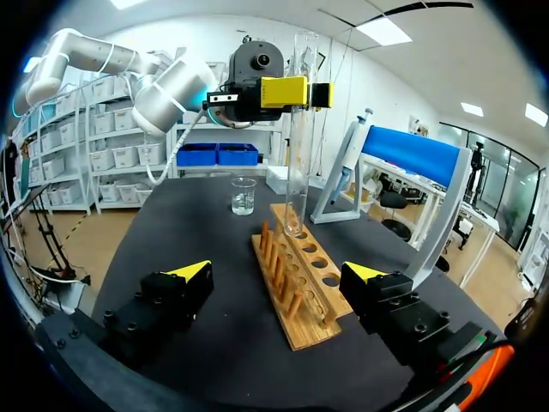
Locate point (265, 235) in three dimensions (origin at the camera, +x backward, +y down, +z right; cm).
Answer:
(-30.7, 6.0, -2.2)

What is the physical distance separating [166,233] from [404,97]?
455.6 cm

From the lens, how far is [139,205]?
1.590m

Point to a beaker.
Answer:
(242, 196)

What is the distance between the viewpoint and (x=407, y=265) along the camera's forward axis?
31.4 centimetres

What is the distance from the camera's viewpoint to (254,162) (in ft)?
5.920

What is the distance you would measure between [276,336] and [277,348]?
0.79 inches

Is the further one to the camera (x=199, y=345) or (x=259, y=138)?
(x=259, y=138)

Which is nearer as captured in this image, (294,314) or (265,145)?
(294,314)

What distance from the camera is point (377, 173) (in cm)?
299.6

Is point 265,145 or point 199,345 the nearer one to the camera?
point 199,345

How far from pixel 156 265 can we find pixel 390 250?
0.507m

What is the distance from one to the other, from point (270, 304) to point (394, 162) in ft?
1.054

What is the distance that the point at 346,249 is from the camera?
1.215 feet

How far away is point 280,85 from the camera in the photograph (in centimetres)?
11.4

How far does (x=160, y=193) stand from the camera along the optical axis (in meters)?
0.525

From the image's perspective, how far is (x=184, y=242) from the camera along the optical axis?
1.090 feet

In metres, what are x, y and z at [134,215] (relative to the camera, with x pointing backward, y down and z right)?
(-1.552, 0.172, -1.613)
